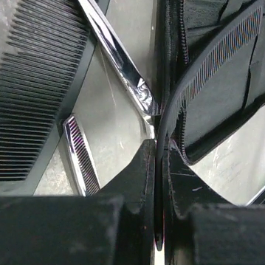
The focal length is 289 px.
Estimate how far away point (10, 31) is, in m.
0.103
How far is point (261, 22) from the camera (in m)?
0.216
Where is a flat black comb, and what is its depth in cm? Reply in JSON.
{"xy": [39, 61], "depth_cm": 11.5}
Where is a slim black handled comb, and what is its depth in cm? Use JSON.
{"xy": [220, 54], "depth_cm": 18.7}
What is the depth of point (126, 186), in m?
0.086
